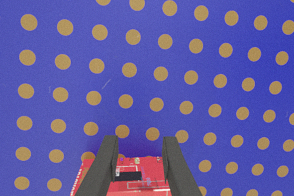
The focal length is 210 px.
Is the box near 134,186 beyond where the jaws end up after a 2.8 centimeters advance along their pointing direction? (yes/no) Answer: no
